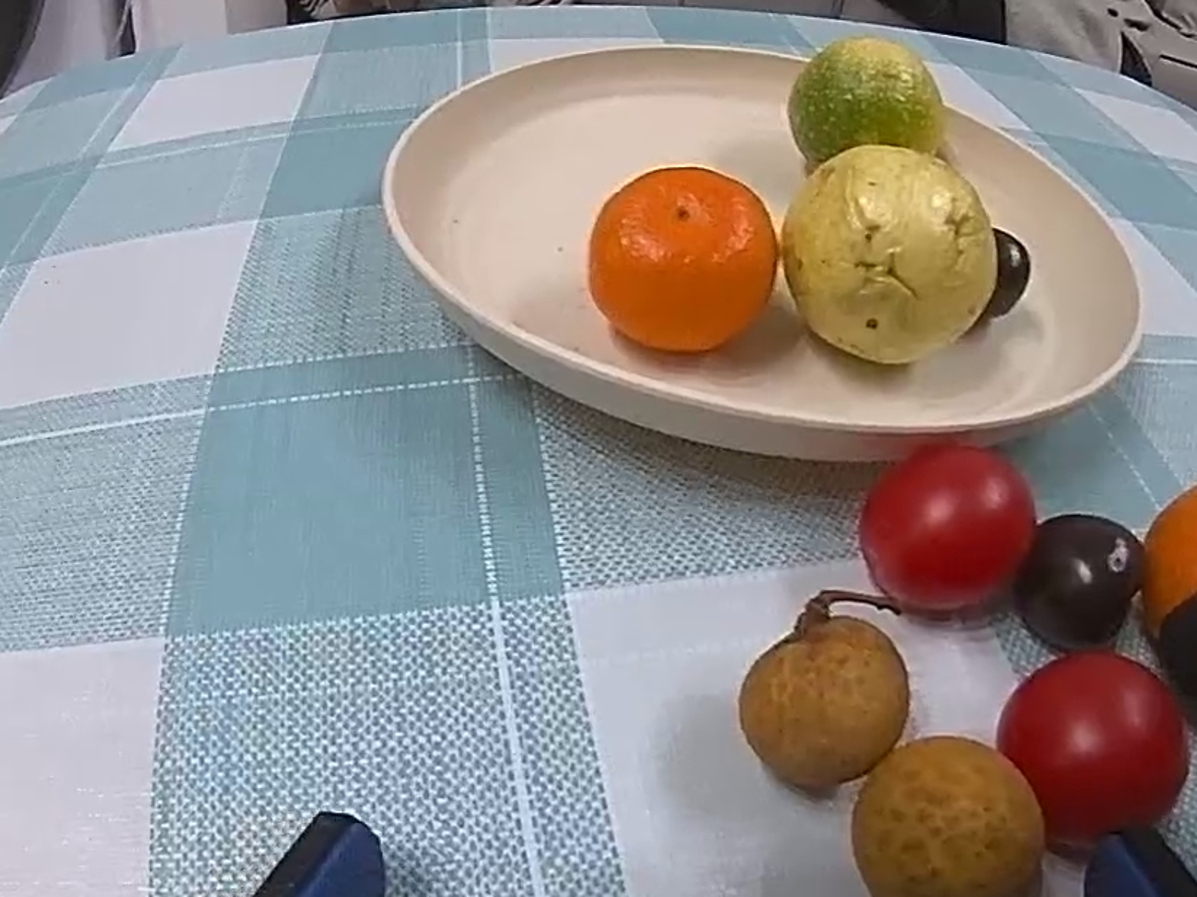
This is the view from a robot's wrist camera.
<question>Thinking about their actual sizes, which is smaller, the orange @ (685, 246) or the small tan round fruit @ (944, 817)?
[A] the orange
[B] the small tan round fruit</question>
<answer>[B] the small tan round fruit</answer>
<question>Someone wants to drag the orange @ (685, 246) to the small tan round fruit @ (944, 817). Do they drag it right or left in the picture?
[A] right
[B] left</question>
<answer>[A] right</answer>
<question>If the camera stays put, does the green citrus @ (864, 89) need to go right or left to end up horizontally centred?
[A] right
[B] left</question>
<answer>[B] left</answer>
<question>To reach the cream plate @ (501, 180), which way would the small tan round fruit @ (944, 817) need to slide across the image, right or left?
[A] left
[B] right</question>
<answer>[A] left</answer>
<question>The small tan round fruit @ (944, 817) doesn't move. Which direction in the frame, up or down, does the cream plate @ (501, 180) have to travel to reach it?
[A] up
[B] down</question>
<answer>[B] down</answer>
<question>Which is it for the green citrus to reach the small tan round fruit @ (944, 817): farther from the camera, or closer to it?
[A] closer
[B] farther</question>
<answer>[A] closer</answer>
